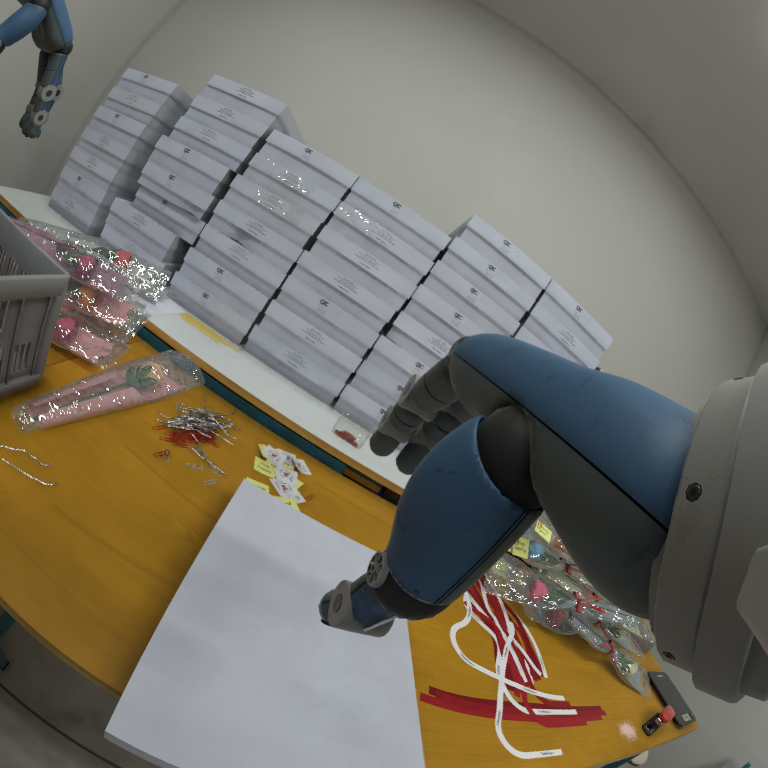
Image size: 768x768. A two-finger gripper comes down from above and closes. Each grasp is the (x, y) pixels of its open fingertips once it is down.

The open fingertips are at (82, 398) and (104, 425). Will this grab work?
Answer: Yes

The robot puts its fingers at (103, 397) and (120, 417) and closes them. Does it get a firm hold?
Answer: Yes

